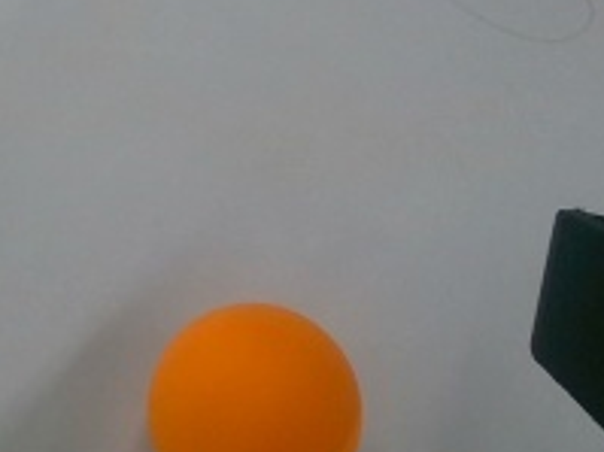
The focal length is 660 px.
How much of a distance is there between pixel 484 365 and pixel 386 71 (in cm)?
9.2

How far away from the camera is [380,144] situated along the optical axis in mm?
194

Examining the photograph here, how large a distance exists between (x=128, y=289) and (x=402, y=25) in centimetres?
12.7

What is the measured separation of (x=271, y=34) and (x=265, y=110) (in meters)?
0.030

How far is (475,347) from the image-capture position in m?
0.170

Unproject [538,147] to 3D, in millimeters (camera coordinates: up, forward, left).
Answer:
(23, 209, -68)

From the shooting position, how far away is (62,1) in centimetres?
18.9

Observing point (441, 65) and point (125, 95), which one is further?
point (441, 65)

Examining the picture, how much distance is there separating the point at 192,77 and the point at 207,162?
0.097ft

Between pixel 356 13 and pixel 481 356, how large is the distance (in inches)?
4.49

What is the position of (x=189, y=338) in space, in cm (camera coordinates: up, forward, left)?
(-2.1, 11.9, 2.1)

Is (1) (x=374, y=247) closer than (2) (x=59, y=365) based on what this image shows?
No

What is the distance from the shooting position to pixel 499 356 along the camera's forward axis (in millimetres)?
171

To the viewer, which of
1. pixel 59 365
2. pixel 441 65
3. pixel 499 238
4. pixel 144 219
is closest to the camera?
pixel 59 365

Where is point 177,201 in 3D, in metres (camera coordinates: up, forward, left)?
(0.006, 0.167, 0.032)

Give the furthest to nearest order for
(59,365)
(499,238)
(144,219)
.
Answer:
(499,238)
(144,219)
(59,365)

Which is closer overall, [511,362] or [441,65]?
[511,362]

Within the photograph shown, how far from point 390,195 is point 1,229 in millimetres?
102

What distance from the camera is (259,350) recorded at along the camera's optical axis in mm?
116

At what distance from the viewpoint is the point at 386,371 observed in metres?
0.160

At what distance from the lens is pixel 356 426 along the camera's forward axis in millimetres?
122

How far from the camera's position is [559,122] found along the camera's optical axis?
0.217 m

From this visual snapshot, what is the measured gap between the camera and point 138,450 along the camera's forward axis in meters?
0.134
